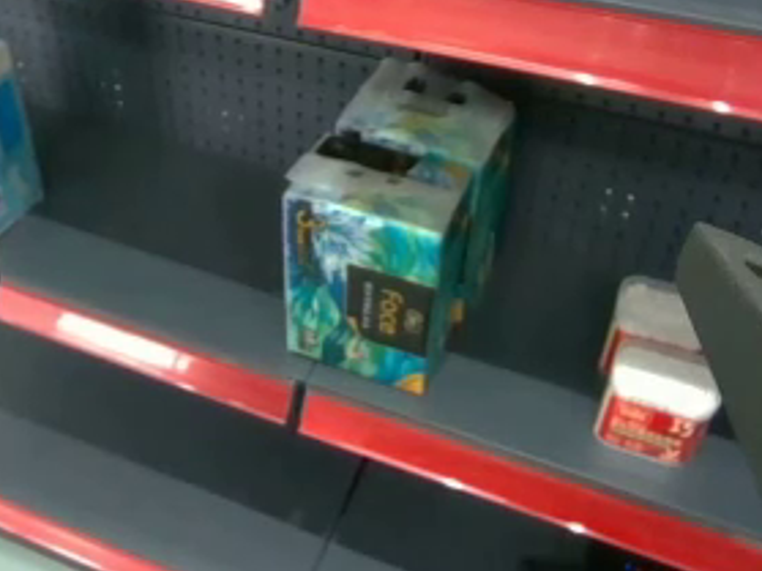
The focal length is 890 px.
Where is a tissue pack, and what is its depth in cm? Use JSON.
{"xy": [424, 113], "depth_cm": 76.2}
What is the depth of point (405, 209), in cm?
67.7
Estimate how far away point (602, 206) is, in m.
0.86
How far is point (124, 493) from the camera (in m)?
1.15
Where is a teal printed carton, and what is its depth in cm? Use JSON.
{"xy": [370, 209], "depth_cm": 67.6}
